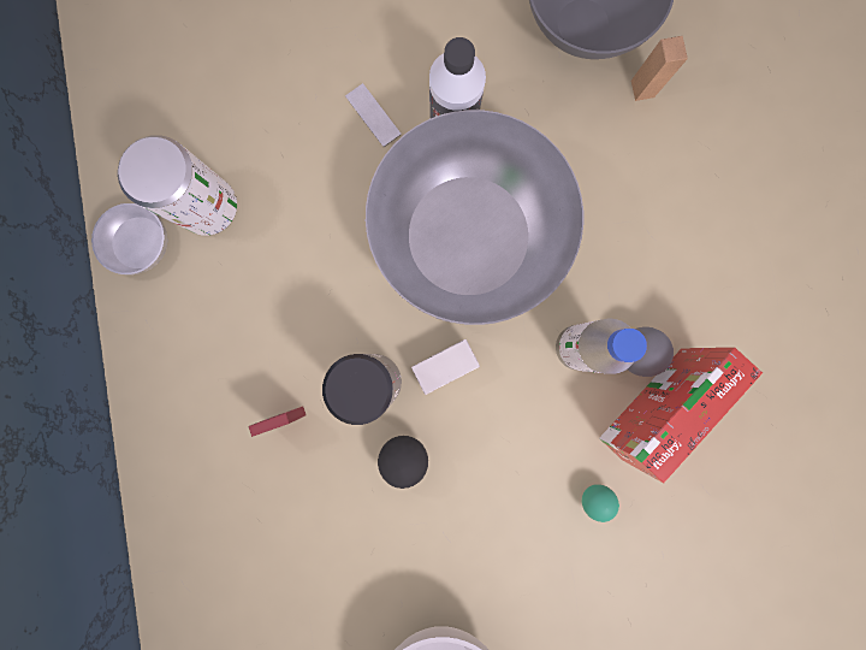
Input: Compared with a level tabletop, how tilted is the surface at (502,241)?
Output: 0°
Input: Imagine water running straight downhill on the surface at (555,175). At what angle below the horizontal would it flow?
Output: 76°
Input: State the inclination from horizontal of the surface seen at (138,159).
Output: 0°
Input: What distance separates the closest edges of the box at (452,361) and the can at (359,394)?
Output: 0.016m
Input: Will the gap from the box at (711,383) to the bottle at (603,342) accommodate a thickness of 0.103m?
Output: nope
